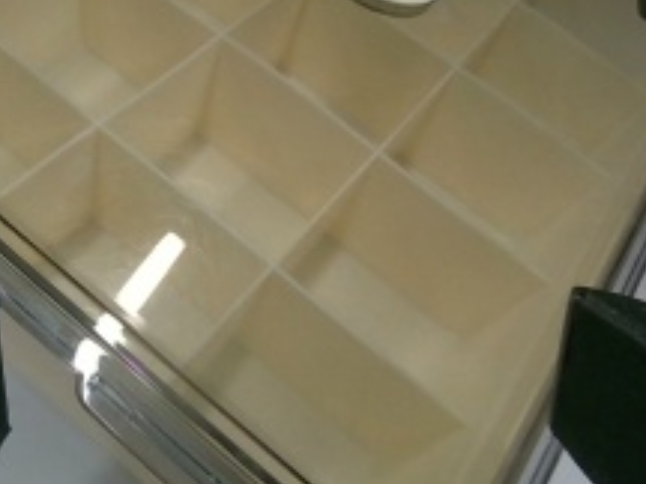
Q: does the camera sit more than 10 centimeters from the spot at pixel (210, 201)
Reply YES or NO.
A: YES
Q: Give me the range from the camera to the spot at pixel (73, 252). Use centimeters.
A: The camera is 19.9 centimeters from the spot at pixel (73, 252).
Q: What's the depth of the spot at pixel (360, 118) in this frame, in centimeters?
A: Roughly 27.3 centimeters from the viewpoint.
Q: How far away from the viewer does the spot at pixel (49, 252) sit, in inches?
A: Its depth is about 4.6 inches.
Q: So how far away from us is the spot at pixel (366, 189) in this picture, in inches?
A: I'd estimate 8.5 inches.
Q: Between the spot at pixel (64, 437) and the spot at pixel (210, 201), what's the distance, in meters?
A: Approximately 0.097 meters.
